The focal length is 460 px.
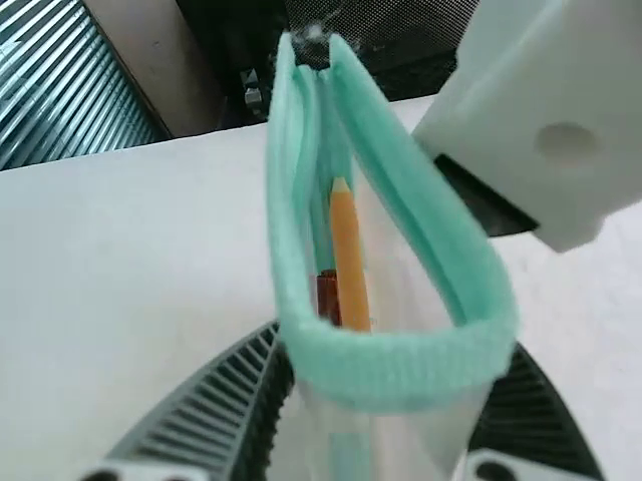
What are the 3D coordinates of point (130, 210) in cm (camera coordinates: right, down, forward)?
(-14.9, -2.1, 37.7)

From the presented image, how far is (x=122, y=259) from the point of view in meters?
0.34

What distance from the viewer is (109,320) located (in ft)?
1.02

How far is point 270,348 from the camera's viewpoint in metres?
0.12

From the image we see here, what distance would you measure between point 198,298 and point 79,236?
0.12m

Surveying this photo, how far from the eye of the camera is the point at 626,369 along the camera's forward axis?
0.803 ft

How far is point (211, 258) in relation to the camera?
1.107 ft

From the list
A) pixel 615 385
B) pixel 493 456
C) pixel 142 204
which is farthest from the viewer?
pixel 142 204

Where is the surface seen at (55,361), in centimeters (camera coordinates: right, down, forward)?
(-16.4, 8.0, 29.3)

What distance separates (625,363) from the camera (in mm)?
247

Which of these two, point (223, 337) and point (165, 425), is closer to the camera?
point (165, 425)

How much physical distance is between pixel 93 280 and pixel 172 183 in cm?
10.4

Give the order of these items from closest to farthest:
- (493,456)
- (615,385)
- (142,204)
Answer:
(493,456) → (615,385) → (142,204)

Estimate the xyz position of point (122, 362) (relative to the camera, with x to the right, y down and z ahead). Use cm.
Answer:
(-11.9, 7.9, 28.8)

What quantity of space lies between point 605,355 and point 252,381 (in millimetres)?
231

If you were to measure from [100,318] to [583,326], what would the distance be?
11.97 inches

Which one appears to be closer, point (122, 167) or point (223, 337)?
point (223, 337)

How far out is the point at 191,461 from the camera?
81 millimetres

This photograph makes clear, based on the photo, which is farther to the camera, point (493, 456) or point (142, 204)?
point (142, 204)

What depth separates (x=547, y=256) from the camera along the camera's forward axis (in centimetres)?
29.7

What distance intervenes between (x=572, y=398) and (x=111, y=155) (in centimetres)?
40.0

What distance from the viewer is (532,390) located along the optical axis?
0.09 meters

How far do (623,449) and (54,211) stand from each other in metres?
0.42
